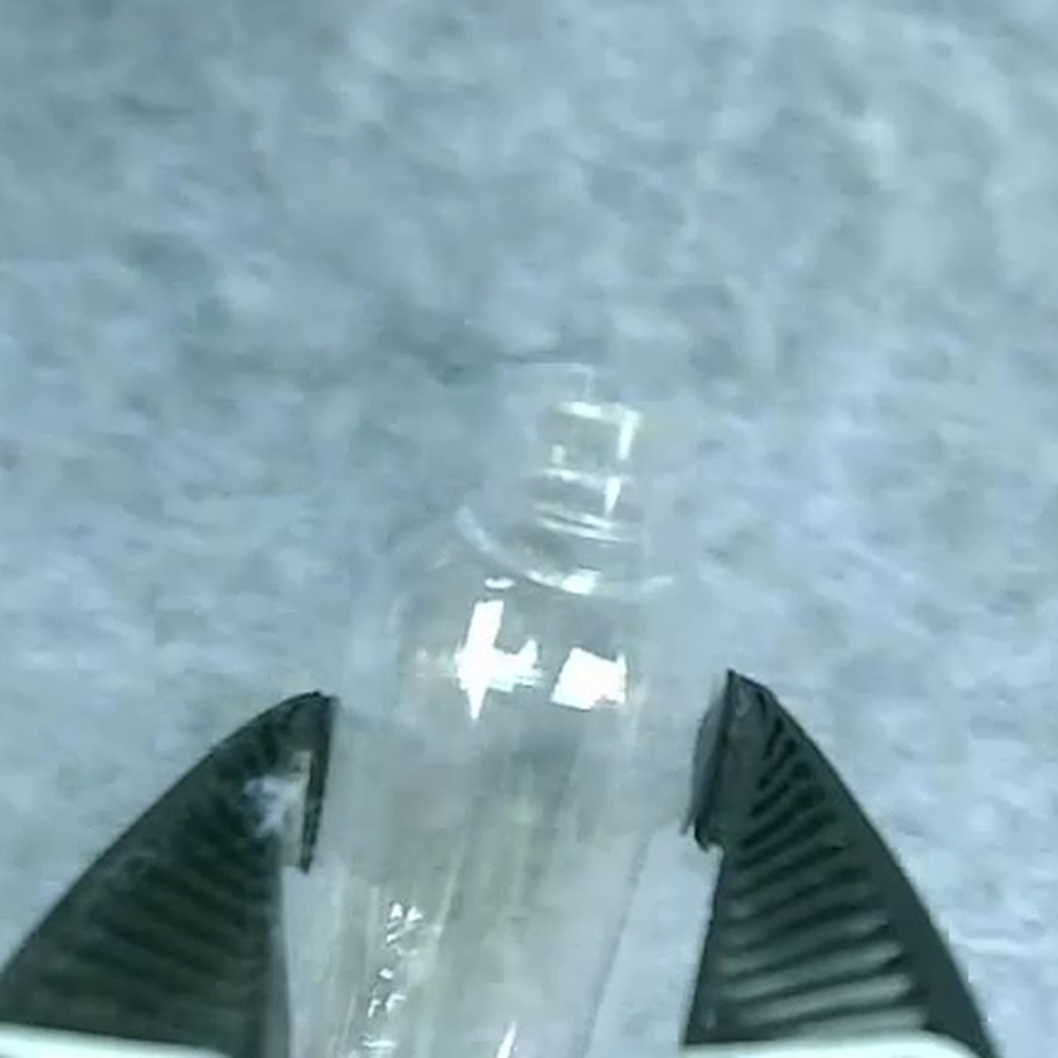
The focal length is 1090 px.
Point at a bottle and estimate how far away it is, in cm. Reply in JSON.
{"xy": [499, 797], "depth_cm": 13.8}
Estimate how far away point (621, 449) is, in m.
0.12
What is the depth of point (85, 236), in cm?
11.8
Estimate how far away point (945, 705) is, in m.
0.14
